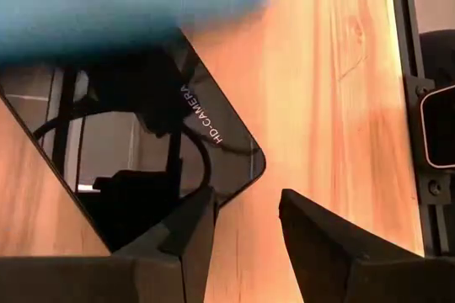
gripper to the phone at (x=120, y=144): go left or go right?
left
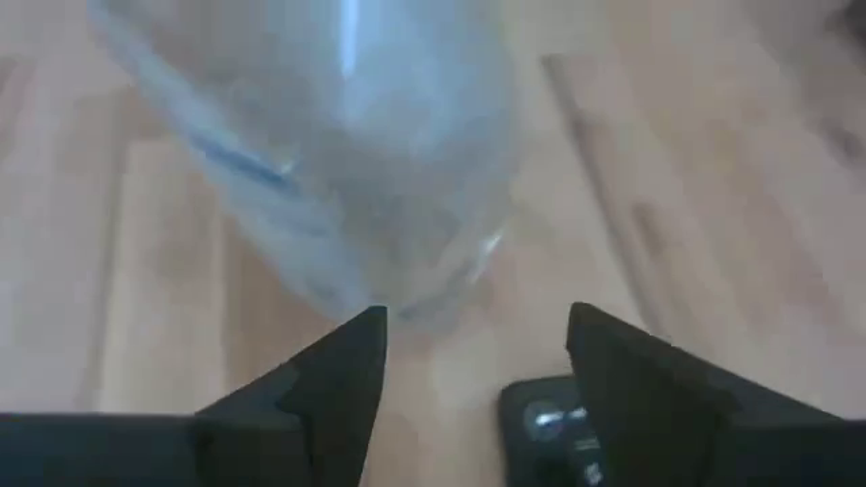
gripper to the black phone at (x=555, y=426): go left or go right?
right
